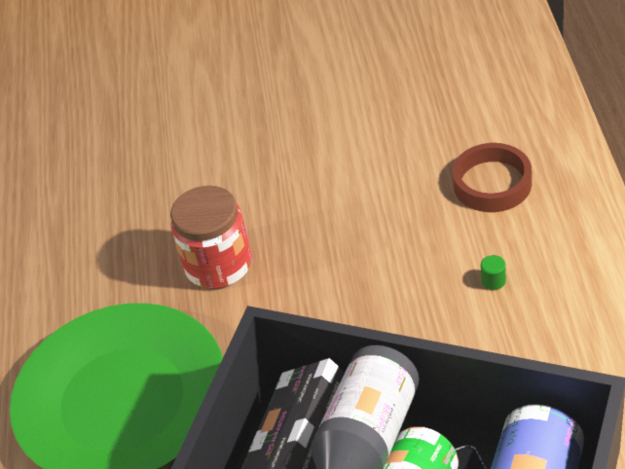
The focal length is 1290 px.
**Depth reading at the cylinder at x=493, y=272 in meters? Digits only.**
1.41

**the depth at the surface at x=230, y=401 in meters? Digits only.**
1.27

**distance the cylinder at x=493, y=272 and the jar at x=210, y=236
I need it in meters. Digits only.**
0.31

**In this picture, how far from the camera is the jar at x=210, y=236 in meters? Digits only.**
1.42

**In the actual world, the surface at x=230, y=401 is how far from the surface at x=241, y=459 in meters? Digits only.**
0.08

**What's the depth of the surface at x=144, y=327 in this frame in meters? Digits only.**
1.45

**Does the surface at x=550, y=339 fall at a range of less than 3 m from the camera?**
Yes.

